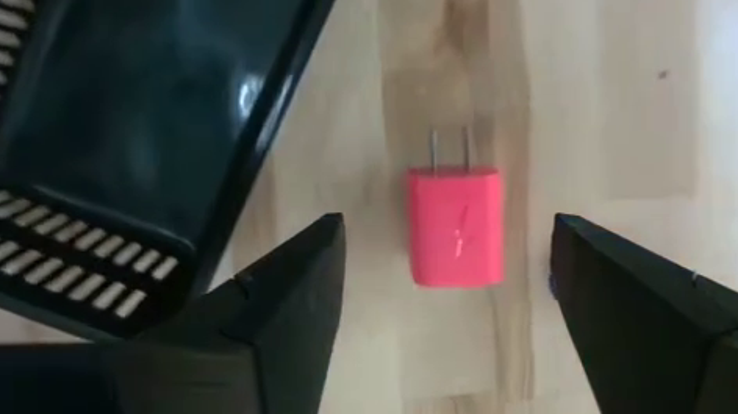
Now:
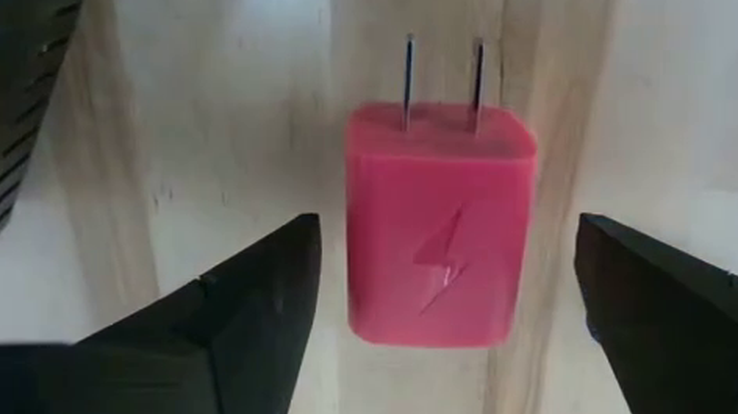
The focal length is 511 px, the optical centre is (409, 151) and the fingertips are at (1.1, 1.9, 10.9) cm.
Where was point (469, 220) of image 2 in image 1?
[471, 211]
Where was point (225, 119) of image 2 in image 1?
[329, 192]
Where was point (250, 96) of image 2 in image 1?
[344, 176]
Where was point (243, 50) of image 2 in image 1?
[338, 154]
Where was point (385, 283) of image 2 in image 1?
[432, 253]
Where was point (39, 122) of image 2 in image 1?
[238, 216]
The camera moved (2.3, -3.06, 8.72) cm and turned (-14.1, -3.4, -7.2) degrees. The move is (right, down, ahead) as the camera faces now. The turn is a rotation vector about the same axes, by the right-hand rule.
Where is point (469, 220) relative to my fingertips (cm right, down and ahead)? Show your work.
Match in image 1: (471, 211)
Lens distortion: small
Corrected for the turn = (471, 211) rotated by (14.1, 3.4, 7.2) degrees = (502, 94)
Parallax in y = 94 - 220 = -126 px
Pixels from centre = 94 - 151 = -57 px
Depth = (focal length * move down - pixels from centre * move ahead) / parallax = (511 * (-3.06) - (-57) * 8.72) / (-126) = (-1563.66 - (-497.04)) / (-126) = -1066.62 / (-126) = 8.5 cm
Right of the camera = (x - centre x) * depth / focal length = (469 - 409) * 8.5 / 511 = 1.0 cm
Down from the camera = (y - centre y) * depth / focal length = (220 - 151) * 8.5 / 511 = 1.1 cm
Offset = (right, down, depth) - fingertips = (1.0, 1.1, 8.5) - (1.1, 1.9, 10.9) = (-0.1, -0.8, -2.4) cm
Would the fingertips close on that exact spot? maybe
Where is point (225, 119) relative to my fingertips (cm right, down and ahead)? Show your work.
Match in image 1: (329, 192)
Lens distortion: small
Corrected for the turn = (329, 192) rotated by (14.1, 3.4, 7.2) degrees = (363, 57)
Parallax in x = 363 - 225 = 138 px
Pixels from centre = 363 - 409 = -46 px
Depth = (focal length * move right - pixels from centre * move ahead) / parallax = (511 * 2.3 - (-46) * 8.72) / 138 = (1175.3 - (-401.12)) / 138 = 1576.42 / 138 = 11.4 cm
Right of the camera = (x - centre x) * depth / focal length = (225 - 409) * 11.4 / 511 = -4.1 cm
Down from the camera = (y - centre y) * depth / focal length = (119 - 151) * 11.4 / 511 = -0.7 cm
Offset = (right, down, depth) - fingertips = (-4.1, -0.7, 11.4) - (1.1, 1.9, 10.9) = (-5.2, -2.6, 0.5) cm
Would the fingertips close on that exact spot? no
